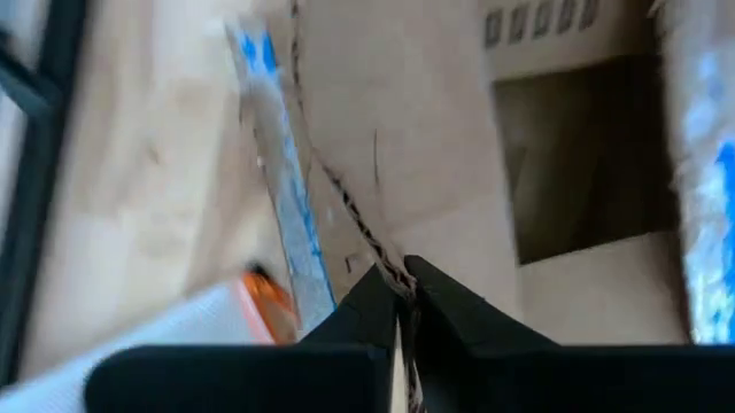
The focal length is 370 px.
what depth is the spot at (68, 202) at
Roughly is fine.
From the viewpoint of this photo, the spot at (68, 202) is 10 inches away.
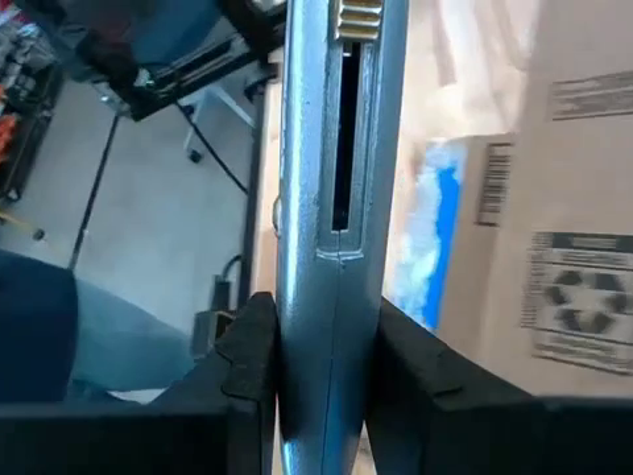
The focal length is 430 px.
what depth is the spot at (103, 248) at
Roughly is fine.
From the viewpoint of this photo, the spot at (103, 248) is 84 inches away.
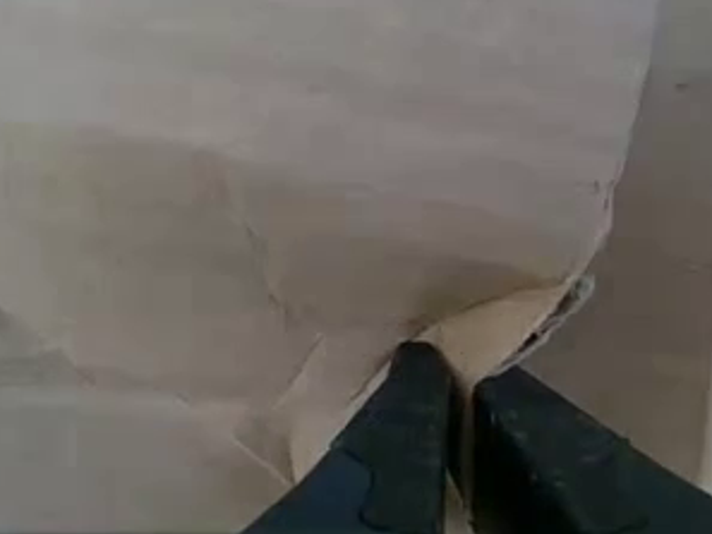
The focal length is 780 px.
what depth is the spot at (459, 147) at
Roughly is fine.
From the viewpoint of this photo, the spot at (459, 147) is 4 inches away.
